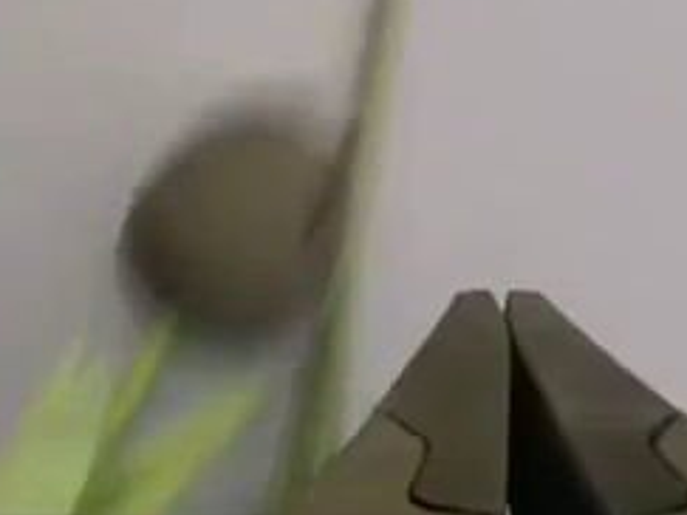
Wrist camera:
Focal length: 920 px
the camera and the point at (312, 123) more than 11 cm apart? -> yes
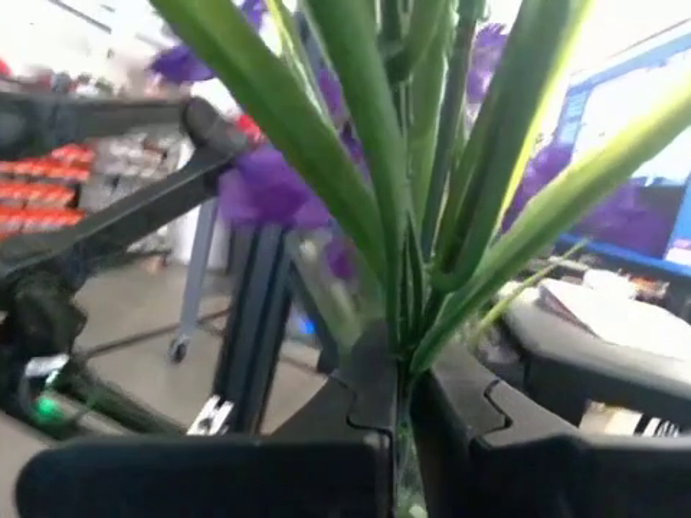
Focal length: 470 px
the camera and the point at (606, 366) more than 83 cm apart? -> no
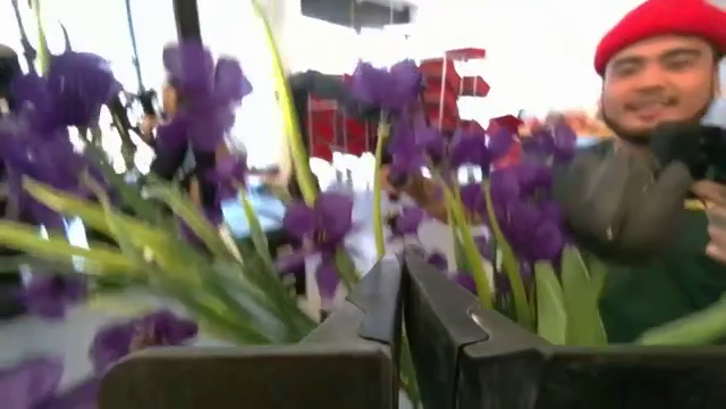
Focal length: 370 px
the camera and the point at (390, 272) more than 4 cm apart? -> yes
